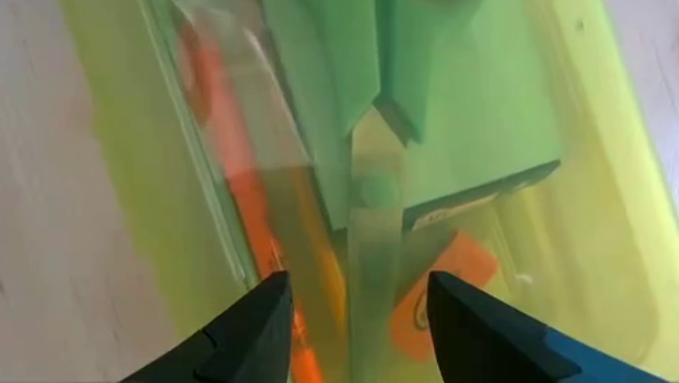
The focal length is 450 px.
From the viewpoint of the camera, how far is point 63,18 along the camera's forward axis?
154 mm

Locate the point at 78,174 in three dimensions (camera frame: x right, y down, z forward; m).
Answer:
(-0.090, -0.006, 0.151)

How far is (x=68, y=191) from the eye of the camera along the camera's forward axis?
0.494ft

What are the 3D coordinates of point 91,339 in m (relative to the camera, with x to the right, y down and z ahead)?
(-0.085, 0.050, 0.148)

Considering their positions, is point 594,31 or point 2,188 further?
point 594,31

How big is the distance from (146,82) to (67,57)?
0.028 m

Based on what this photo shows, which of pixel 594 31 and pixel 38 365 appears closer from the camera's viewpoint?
pixel 38 365

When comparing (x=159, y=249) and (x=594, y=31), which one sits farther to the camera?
(x=594, y=31)

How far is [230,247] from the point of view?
0.159 meters

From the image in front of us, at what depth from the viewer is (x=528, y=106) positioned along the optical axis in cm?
18.8

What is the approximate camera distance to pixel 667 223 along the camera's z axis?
0.186 m

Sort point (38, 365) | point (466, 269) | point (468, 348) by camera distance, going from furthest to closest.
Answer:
point (466, 269) → point (38, 365) → point (468, 348)

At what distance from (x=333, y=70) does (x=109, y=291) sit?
0.112 meters

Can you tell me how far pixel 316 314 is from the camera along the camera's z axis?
0.166 m

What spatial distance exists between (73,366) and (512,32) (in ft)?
0.677

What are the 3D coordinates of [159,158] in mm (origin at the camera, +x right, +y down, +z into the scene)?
(-63, -12, 156)

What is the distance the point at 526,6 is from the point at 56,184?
190 millimetres

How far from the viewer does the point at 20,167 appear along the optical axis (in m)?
0.149

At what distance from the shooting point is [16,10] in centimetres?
15.2

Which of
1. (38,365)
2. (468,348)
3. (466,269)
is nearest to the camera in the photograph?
(468,348)

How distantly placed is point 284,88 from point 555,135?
0.111m

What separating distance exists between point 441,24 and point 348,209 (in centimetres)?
8.1

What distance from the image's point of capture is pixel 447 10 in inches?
7.16
